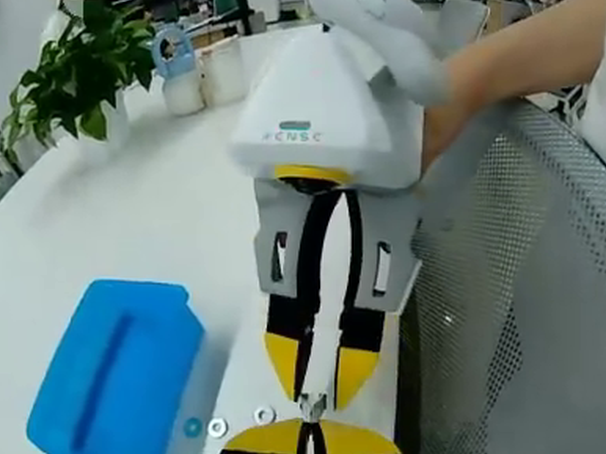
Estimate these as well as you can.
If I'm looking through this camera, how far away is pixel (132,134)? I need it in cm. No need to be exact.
70 centimeters

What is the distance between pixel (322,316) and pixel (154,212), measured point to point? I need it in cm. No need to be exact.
29 centimeters

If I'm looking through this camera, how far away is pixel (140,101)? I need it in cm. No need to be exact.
94 centimeters

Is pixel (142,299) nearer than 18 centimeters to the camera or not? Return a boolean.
False

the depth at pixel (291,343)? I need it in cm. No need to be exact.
17 centimeters

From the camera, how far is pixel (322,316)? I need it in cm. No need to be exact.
26 centimeters

